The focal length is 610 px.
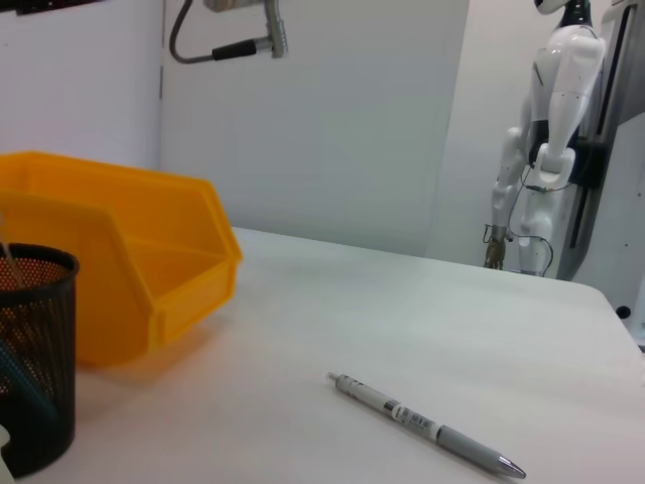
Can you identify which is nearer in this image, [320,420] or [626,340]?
[320,420]

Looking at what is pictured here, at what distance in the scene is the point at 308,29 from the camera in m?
0.804

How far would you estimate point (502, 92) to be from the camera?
7.811 ft

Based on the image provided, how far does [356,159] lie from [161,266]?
37.9 cm

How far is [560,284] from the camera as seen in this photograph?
0.746 metres

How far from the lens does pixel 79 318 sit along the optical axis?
0.420m

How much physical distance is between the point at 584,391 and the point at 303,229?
0.467 metres

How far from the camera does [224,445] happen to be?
364mm

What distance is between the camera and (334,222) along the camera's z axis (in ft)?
2.814

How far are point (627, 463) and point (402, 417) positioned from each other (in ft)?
0.472

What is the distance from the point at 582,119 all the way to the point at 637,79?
0.587ft

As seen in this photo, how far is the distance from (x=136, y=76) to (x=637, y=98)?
1.533 m

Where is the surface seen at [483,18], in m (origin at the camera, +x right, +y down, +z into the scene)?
(0.638, -0.861, 2.356)

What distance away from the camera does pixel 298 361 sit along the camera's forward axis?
47.8 centimetres

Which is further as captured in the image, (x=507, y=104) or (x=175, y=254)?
(x=507, y=104)

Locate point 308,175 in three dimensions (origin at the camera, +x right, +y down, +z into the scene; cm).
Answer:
(-0.9, -9.6, 85.0)

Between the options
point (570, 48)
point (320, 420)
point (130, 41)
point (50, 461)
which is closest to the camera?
point (50, 461)

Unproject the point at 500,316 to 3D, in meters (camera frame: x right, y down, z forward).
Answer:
(0.186, 0.072, 0.621)

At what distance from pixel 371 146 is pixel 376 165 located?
0.087 feet

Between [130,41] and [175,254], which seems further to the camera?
[130,41]

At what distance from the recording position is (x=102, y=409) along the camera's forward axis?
386 mm

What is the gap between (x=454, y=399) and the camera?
44.5 cm

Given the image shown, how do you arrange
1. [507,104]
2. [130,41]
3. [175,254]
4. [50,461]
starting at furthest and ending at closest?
[507,104] → [130,41] → [175,254] → [50,461]
